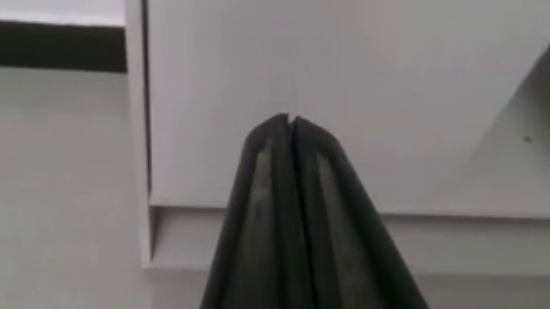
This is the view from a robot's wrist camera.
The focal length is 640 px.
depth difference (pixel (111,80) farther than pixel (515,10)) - 30.9 cm.
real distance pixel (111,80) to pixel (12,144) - 11.5 cm.
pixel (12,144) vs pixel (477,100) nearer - Pixel (477,100).
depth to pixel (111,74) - 62.7 cm.
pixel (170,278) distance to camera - 53.4 cm.
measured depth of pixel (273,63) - 33.6 cm.
